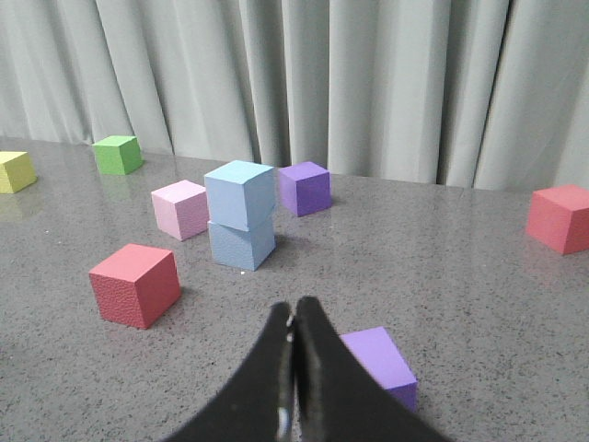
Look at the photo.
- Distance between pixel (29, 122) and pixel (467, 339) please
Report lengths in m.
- 1.14 m
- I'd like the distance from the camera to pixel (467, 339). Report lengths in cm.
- 43 cm
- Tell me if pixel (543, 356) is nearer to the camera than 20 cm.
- no
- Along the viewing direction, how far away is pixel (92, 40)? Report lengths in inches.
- 37 in
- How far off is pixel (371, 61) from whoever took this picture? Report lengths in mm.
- 761 mm
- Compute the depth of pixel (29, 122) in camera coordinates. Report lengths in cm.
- 115 cm
